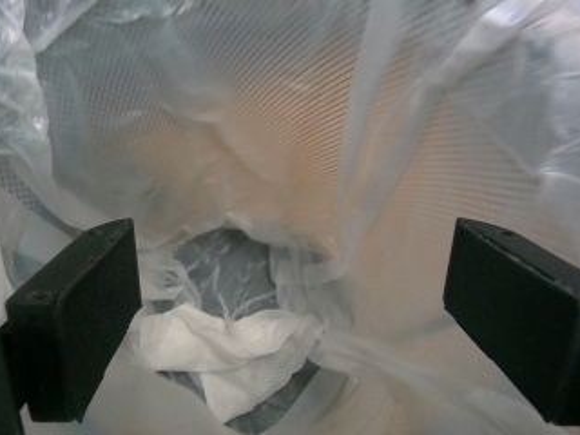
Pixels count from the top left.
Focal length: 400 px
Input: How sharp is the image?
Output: Slightly soft and grainy
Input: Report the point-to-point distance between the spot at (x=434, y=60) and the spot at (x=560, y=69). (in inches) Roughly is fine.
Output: About 2 inches.
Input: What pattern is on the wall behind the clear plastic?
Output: It has a fine mesh pattern of many small holes.
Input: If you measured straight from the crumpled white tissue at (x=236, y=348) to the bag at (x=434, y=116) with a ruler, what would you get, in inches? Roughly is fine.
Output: About 9 inches.
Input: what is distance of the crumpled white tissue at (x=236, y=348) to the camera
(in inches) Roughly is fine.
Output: About 12 inches.
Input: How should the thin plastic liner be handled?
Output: Handle it gently and avoid snagging it, since thin plastic can tear easily.
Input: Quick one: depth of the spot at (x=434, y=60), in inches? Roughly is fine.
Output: About 6 inches.
